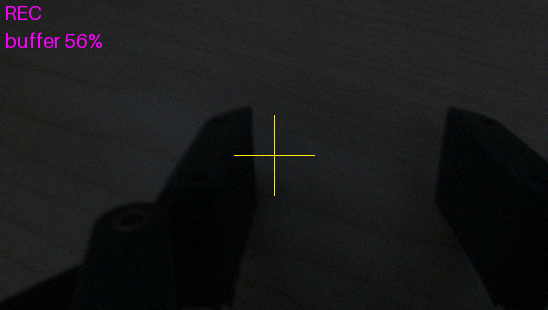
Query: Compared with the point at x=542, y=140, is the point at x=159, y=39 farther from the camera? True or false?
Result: True.
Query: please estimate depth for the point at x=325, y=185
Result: 0.111 m.
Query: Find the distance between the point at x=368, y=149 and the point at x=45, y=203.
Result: 0.083 m.
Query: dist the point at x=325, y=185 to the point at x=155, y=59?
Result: 0.064 m.
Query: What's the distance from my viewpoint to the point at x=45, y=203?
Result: 0.115 m.
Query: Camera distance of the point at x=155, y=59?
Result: 0.133 m.
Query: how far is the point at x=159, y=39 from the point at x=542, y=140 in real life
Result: 0.114 m.
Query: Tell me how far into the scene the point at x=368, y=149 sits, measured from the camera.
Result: 0.115 m.
